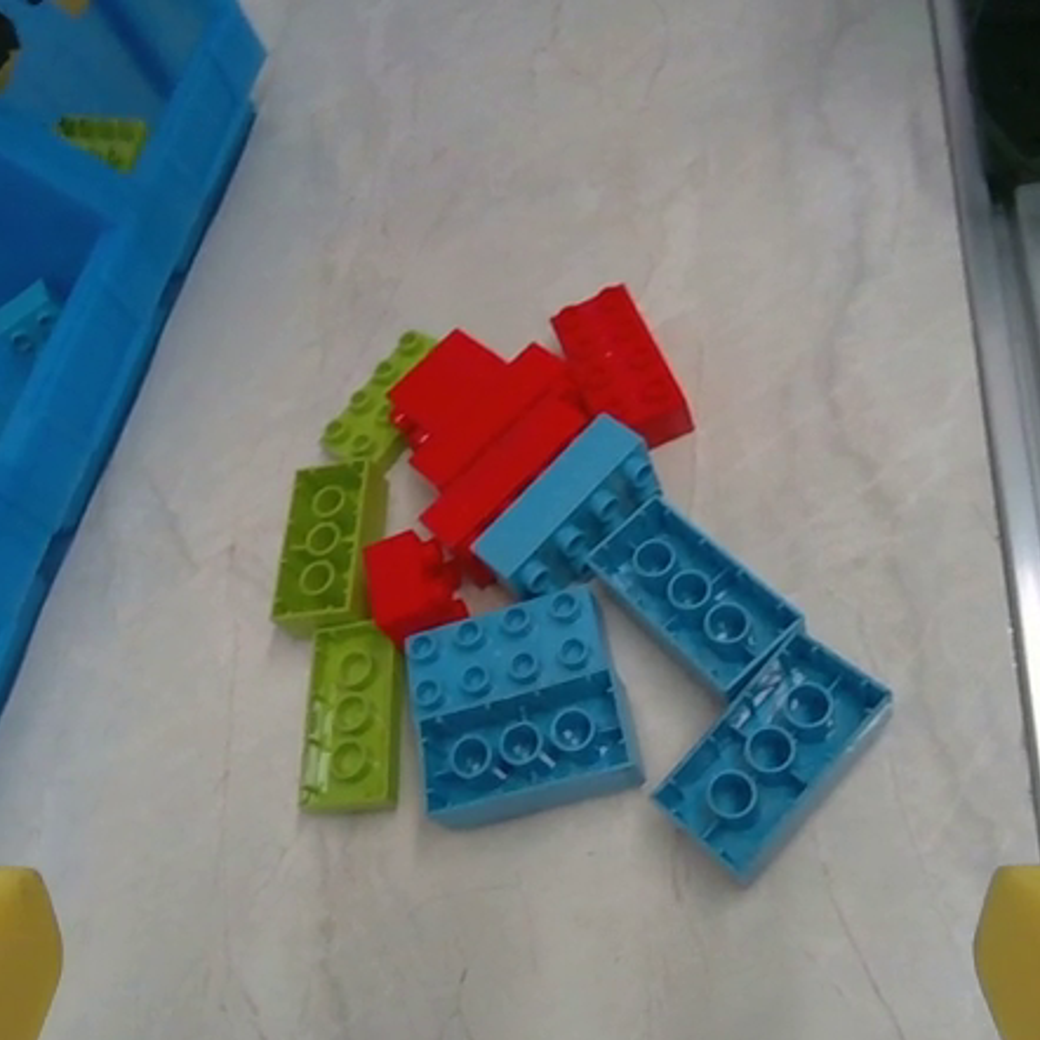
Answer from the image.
Which direction in the image, down or up, should the studs-up blue brick seen at (518, 704) be moved toward the light blue lego seen at (535, 547)? Return JSON. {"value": "up"}
Do you think the studs-up blue brick seen at (518, 704) is narrow enough for the gripper fingers if they open to 0.04 m? Return JSON. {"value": false}
Hey, can you tell me if the light blue lego seen at (535, 547) is wider than 0.066 m? Return JSON. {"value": false}
